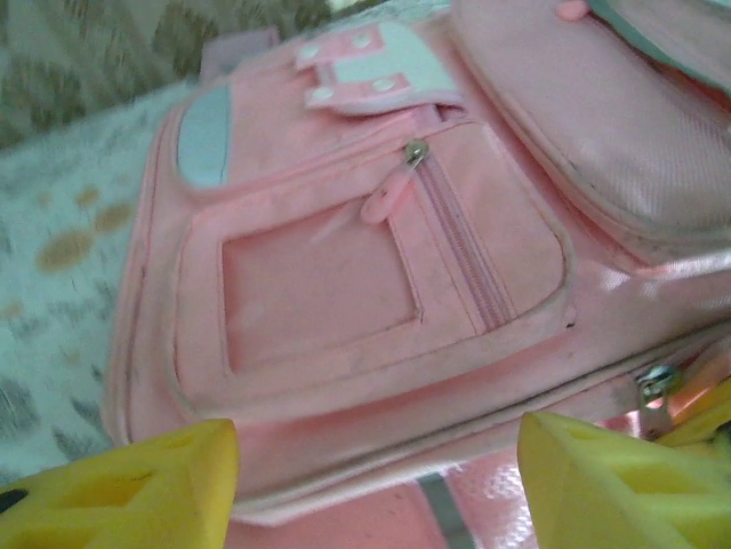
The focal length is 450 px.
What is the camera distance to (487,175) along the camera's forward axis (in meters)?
0.190

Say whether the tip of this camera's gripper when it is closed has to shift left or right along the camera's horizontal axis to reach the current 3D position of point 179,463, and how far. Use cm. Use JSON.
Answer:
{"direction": "left", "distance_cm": 3.3}

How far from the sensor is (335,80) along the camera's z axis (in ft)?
0.837

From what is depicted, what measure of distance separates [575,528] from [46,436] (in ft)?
0.920

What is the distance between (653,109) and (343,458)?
0.201 m

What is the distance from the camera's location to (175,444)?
80mm

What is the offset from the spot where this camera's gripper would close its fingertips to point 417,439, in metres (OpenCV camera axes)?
(0.015, 0.024, 0.065)

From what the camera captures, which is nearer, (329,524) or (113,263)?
(329,524)

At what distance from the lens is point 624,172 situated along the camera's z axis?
179 mm

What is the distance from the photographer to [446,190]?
0.639 ft

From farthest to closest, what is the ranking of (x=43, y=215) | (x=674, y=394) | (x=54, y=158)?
(x=54, y=158) → (x=43, y=215) → (x=674, y=394)

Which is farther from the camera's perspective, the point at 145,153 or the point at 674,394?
the point at 145,153

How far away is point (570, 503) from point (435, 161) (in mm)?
161

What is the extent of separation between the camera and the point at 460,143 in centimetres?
20.4

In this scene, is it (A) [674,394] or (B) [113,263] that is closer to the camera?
(A) [674,394]

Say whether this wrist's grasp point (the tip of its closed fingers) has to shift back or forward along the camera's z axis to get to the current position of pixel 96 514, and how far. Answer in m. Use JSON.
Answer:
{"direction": "back", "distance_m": 0.034}

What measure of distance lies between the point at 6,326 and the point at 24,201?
123mm

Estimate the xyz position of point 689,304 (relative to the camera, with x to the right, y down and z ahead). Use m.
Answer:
(0.113, 0.010, 0.156)

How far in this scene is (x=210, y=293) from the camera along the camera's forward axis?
19.9cm

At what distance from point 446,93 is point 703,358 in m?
0.166

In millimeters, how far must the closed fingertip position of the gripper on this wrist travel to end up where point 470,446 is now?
76

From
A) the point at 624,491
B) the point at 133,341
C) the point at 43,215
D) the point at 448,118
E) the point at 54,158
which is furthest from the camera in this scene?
the point at 54,158

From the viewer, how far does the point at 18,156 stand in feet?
1.297

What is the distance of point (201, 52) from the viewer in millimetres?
456

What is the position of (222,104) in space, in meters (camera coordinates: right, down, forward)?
(-0.093, -0.107, 0.278)

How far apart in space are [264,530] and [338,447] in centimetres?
7.8

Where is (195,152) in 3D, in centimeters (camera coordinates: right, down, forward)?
(-10.0, -7.0, 25.4)
